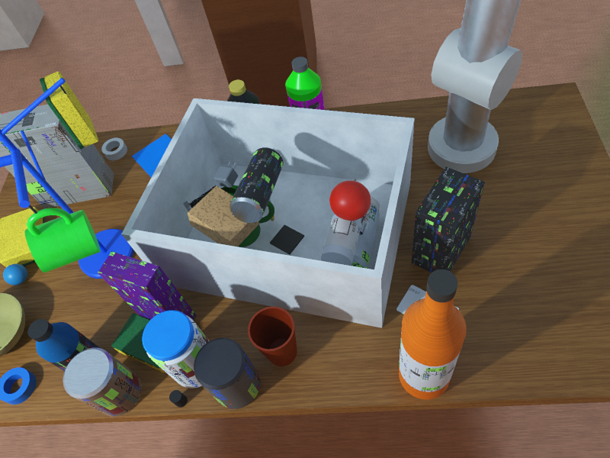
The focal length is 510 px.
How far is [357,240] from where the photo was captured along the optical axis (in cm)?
83.9

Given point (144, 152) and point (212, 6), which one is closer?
point (144, 152)

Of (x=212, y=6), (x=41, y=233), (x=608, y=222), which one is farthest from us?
(x=212, y=6)

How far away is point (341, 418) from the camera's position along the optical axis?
1499mm

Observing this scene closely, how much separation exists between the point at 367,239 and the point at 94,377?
466 millimetres

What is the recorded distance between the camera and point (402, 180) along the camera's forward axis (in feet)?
2.58

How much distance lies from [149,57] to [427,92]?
4.654ft

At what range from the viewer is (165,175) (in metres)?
0.85

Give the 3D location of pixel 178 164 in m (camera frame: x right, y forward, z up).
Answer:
(-0.221, 0.888, 0.113)

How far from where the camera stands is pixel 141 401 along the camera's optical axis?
0.80m

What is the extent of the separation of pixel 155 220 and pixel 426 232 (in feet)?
1.44

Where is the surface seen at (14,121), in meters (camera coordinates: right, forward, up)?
(-0.396, 0.691, 0.146)

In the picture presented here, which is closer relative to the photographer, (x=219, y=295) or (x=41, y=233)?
(x=41, y=233)

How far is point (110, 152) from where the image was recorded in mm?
1095

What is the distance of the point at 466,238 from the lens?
846 mm

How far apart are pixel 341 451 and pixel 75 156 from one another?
106.6 cm

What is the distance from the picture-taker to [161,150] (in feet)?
3.61
